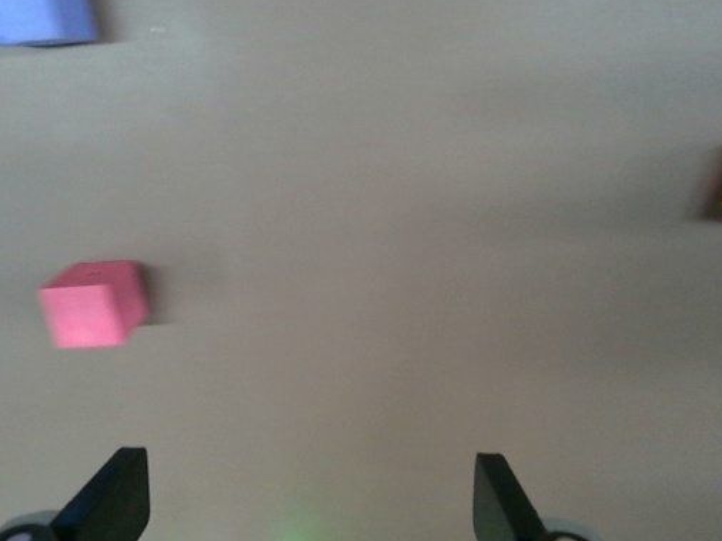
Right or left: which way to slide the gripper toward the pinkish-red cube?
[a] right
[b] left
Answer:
[b] left
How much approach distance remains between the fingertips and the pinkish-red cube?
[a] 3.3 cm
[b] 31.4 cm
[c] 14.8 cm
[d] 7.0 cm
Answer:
[b] 31.4 cm
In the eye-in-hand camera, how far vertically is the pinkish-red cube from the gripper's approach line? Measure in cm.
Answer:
up 1.0 cm
